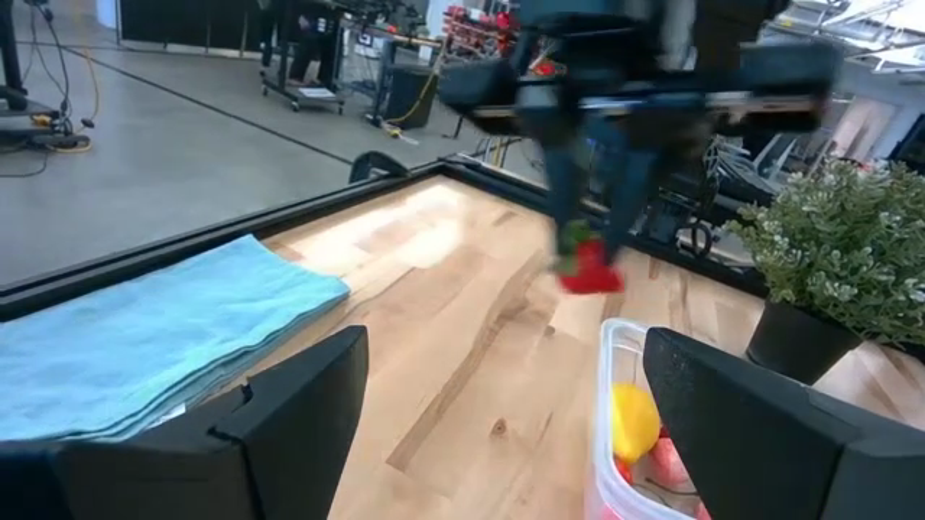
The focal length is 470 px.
### How far does the arm still need to advance before the fingertips are even with the teal cloth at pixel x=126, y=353? Reply in plain English.
The approach depth from the fingertips to the teal cloth is about 15.0 centimeters.

### What's the distance between the gripper's fingertips and the yellow lemon? Reply in plain English.
From the end effector fingertips to the yellow lemon it is 23.0 centimeters.

### Which direction and how far sideways to align the fingertips with the teal cloth? Reply in plain English.
Lining my fingers up with the teal cloth takes a sideways move of 21.8 centimeters to the left.

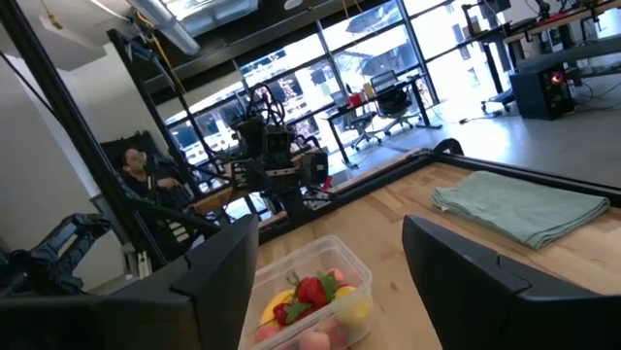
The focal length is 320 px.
### How far does the arm still need to advance before the fingertips are even with the red strawberry at pixel x=278, y=310? Reply in plain English.
The approach depth from the fingertips to the red strawberry at pixel x=278, y=310 is about 22.3 centimeters.

### Which direction and how far sideways to align the fingertips with the red strawberry at pixel x=278, y=310? Reply in plain English.
Lining my fingers up with the red strawberry at pixel x=278, y=310 takes a sideways move of 5.1 centimeters to the left.

